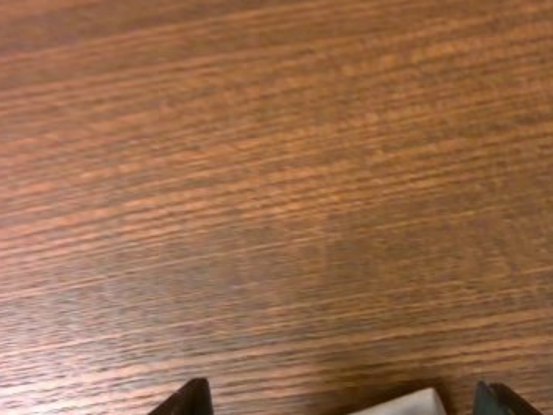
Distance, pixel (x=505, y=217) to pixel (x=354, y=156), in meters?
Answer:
about 0.040 m
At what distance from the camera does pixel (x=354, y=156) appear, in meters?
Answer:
about 0.130 m
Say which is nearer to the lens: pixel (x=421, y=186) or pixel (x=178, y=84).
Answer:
pixel (x=421, y=186)
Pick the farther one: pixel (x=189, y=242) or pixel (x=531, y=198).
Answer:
pixel (x=189, y=242)
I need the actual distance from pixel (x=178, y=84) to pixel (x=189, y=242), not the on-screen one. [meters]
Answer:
about 0.048 m
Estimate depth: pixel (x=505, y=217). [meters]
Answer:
about 0.114 m
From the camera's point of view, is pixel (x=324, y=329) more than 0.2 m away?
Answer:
no
